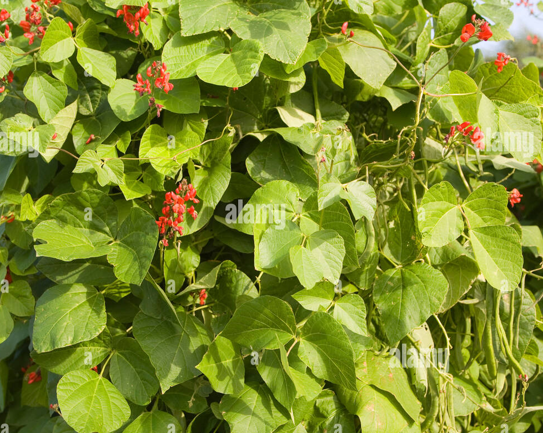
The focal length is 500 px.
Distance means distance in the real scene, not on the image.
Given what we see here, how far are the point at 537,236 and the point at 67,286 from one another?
1.17 m

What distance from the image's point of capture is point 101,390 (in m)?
0.90

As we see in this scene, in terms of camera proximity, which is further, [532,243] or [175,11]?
[532,243]

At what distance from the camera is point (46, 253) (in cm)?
84

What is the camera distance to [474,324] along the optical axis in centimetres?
119

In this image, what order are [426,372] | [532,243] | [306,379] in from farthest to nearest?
1. [532,243]
2. [426,372]
3. [306,379]

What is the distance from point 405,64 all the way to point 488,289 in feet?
1.75

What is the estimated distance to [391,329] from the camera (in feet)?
3.00

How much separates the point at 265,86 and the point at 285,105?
0.18 feet

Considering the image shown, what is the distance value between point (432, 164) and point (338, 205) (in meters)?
0.34

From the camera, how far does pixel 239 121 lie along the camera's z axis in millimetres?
1053

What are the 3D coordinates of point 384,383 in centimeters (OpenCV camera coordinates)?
(22, 33, 96)

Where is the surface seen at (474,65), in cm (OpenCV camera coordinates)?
(46, -34, 117)

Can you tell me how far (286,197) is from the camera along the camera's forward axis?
90 centimetres

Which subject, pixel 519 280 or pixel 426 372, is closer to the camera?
pixel 519 280

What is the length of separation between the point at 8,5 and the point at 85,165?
53 centimetres

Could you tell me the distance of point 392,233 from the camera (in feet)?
3.37

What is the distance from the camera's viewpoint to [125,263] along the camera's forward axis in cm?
88

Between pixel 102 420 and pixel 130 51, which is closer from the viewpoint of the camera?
pixel 102 420

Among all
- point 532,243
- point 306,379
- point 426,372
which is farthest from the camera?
point 532,243

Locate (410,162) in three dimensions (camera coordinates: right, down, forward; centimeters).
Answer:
(27, -10, 98)

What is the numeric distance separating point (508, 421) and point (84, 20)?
125cm

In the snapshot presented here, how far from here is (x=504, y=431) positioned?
1.15 m
